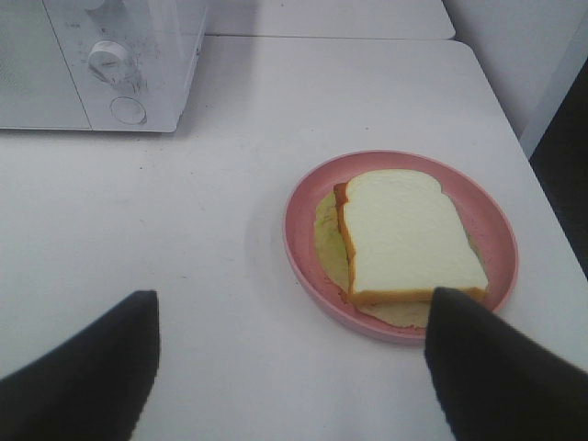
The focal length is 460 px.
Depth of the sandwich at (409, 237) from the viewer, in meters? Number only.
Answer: 0.388
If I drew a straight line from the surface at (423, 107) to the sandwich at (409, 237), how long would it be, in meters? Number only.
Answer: 0.260
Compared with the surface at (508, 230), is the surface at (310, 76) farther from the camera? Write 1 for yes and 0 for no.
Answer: 1
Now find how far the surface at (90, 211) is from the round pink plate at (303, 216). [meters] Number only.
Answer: 0.213
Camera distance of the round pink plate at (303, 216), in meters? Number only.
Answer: 0.451
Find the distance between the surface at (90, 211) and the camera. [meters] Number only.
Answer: 0.461
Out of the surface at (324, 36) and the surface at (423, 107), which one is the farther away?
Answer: surface at (324, 36)
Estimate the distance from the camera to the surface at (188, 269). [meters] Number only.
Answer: 0.418
